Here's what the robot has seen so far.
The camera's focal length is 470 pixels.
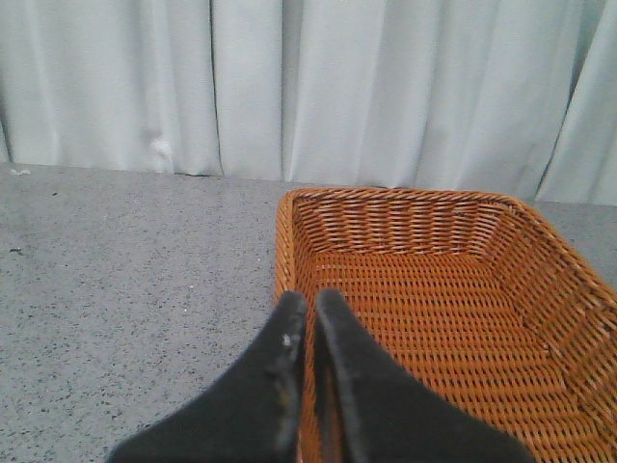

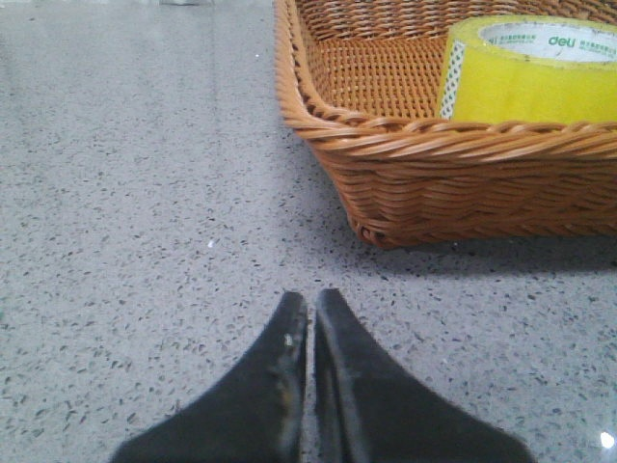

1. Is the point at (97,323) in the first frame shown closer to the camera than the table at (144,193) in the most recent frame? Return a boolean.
False
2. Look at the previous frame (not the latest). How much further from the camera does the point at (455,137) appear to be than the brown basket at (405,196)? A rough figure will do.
About 0.16 metres
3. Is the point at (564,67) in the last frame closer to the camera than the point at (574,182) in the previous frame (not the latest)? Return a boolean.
True
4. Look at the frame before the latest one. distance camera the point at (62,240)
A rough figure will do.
About 0.48 metres
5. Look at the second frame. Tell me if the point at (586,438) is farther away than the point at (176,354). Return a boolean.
False
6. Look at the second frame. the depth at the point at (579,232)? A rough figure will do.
About 0.21 metres
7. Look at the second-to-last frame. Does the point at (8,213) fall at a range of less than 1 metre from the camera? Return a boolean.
True
